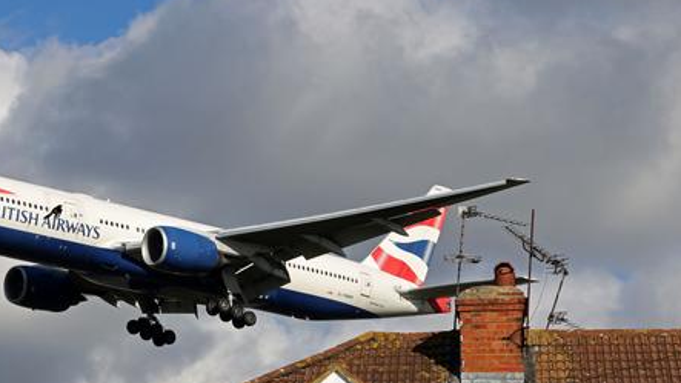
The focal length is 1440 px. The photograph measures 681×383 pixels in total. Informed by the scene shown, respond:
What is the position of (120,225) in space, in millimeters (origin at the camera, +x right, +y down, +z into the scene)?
(-7457, 1146, 48463)

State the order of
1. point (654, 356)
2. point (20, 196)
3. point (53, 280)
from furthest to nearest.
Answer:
1. point (53, 280)
2. point (20, 196)
3. point (654, 356)

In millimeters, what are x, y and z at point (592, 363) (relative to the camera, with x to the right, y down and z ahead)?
(5113, 3495, 29270)

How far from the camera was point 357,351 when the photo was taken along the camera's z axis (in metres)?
31.1

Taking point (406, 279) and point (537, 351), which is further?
point (406, 279)

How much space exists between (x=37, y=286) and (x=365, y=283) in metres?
12.8

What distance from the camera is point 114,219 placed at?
48.3 metres

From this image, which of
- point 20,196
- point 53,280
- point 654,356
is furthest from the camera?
point 53,280

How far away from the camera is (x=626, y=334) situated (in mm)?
30502

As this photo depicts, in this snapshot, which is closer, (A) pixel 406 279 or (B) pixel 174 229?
(B) pixel 174 229

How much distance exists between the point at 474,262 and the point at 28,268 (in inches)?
690

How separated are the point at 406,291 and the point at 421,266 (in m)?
5.18

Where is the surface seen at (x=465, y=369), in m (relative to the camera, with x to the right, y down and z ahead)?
(2.53, 3.62, 29.20)

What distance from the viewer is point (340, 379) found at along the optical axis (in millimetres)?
25534

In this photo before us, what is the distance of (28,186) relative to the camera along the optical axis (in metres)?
46.2

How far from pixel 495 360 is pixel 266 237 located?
20.8 m

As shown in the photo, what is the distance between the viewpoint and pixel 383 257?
201 feet

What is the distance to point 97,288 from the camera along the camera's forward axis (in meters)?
53.2

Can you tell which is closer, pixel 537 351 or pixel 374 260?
pixel 537 351

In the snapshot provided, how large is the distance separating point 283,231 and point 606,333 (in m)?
19.3

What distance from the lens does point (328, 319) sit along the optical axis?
55777 mm

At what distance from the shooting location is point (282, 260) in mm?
50795

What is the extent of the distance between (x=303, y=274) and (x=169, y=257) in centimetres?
846
